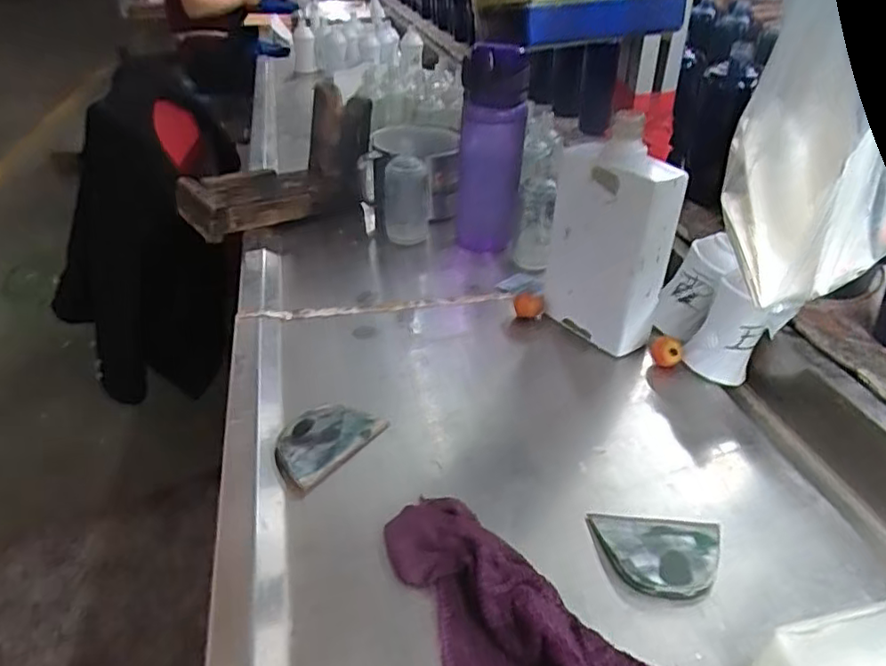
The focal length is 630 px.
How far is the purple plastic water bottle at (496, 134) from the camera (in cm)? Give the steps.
Endpoints: (497, 44), (487, 253)
Real size ≈ 23.9 cm
Size in the image = sqrt((497 - 487)^2 + (253 - 44)^2) = 209 px
Distance from the camera = focal length * real size / size in the image = 630 * 23.9 / 209 = 72.0 cm
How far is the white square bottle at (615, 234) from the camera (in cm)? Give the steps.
Endpoints: (638, 112), (582, 338)
Real size ≈ 21.6 cm
Size in the image = sqrt((638 - 582)^2 + (338 - 112)^2) = 233 px
Distance from the camera = focal length * real size / size in the image = 630 * 21.6 / 233 = 58.4 cm
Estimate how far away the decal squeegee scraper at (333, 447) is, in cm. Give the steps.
Endpoints: (287, 485), (373, 415)
Real size ≈ 8.4 cm
Size in the image = sqrt((373 - 287)^2 + (485 - 415)^2) = 111 px
Distance from the camera = focal length * real size / size in the image = 630 * 8.4 / 111 = 47.7 cm
